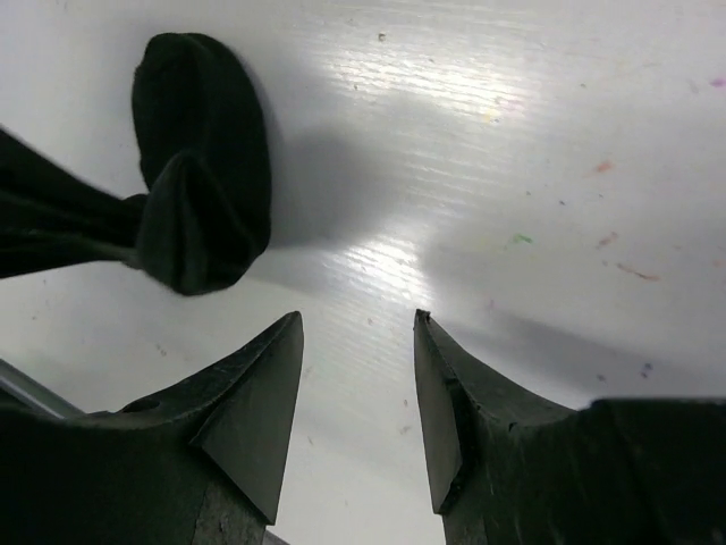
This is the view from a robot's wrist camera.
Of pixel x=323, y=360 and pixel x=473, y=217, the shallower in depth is pixel x=473, y=217.
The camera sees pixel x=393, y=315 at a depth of 20.9 cm.
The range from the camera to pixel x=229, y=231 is 15.9 cm.
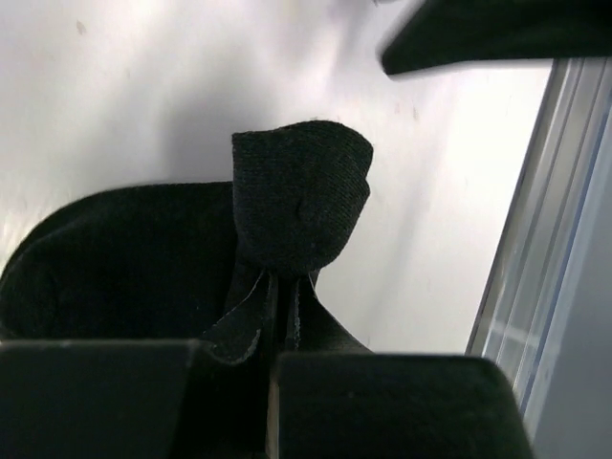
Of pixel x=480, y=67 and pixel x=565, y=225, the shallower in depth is pixel x=480, y=67.
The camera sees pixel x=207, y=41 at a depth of 17.4 cm.
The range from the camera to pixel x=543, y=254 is 29.7 cm.
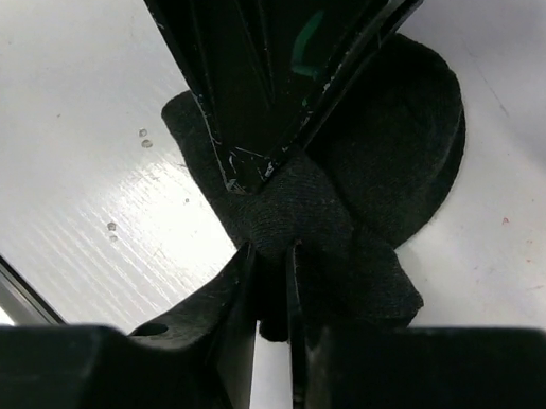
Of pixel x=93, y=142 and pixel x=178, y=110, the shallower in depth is pixel x=178, y=110.
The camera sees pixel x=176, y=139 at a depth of 15.7 cm.
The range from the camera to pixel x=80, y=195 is 18.4 cm.
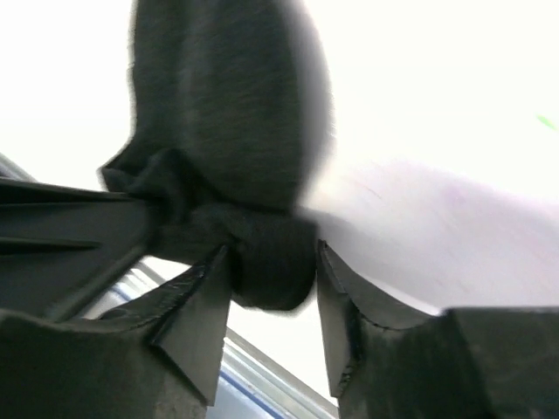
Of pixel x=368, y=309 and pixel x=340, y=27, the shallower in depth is pixel x=368, y=309.
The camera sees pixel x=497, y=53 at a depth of 8.3 cm.
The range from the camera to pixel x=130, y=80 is 15.0 cm.
